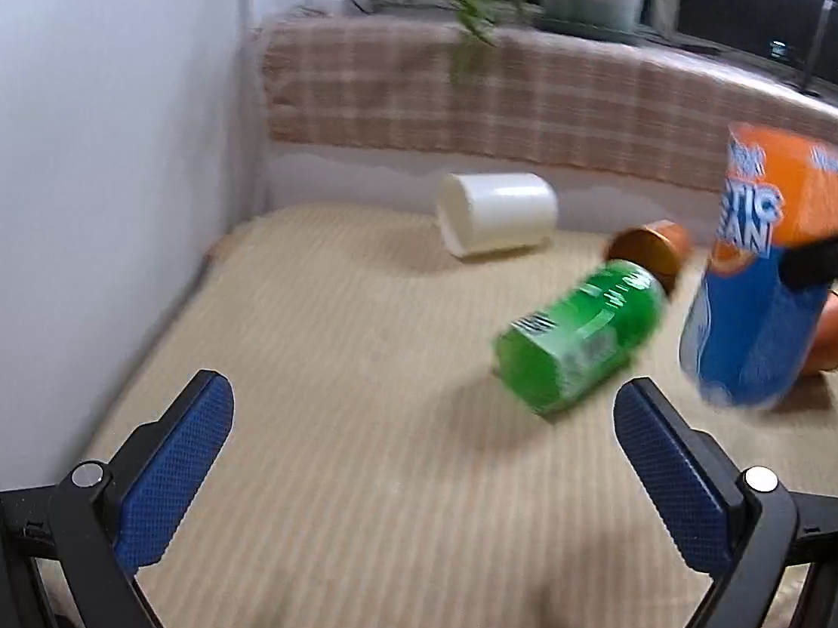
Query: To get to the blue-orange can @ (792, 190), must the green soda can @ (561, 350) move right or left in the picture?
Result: right
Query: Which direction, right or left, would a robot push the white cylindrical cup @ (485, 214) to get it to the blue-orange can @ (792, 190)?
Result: right
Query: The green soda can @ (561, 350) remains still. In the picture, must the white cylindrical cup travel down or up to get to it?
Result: down
